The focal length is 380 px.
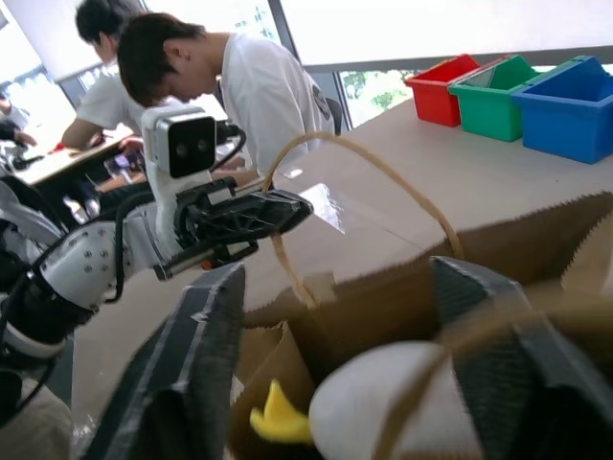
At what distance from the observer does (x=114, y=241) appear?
1.021ft

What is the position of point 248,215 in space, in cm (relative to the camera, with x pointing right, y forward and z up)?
(-3.9, 28.3, 1.1)

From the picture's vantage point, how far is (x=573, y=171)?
456 millimetres

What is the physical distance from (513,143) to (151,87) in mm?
788

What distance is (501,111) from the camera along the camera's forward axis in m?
0.557

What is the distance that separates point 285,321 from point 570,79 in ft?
1.837

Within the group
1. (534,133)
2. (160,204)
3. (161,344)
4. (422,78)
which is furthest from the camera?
(422,78)

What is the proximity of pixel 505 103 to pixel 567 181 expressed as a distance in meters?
0.165

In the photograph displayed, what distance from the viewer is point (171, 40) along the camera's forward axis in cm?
86.8

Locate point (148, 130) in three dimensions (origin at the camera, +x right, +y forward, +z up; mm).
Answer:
(-107, 263, 69)

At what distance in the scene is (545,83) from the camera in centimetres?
53.0

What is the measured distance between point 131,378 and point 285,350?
0.628ft

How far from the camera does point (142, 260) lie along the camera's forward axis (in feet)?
1.037

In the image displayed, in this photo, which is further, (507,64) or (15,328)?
(507,64)

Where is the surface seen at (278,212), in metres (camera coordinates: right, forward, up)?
(-0.017, 0.274, 0.013)

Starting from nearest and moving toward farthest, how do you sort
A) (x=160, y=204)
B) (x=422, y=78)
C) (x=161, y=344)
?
(x=161, y=344) → (x=160, y=204) → (x=422, y=78)

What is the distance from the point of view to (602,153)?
45.8 centimetres

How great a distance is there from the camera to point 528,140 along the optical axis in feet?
1.730

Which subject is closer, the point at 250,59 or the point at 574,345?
the point at 574,345

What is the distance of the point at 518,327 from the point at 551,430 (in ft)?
0.057

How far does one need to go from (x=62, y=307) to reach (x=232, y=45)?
2.525ft

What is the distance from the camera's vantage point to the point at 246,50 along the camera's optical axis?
885 millimetres

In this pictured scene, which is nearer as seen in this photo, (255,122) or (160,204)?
(160,204)
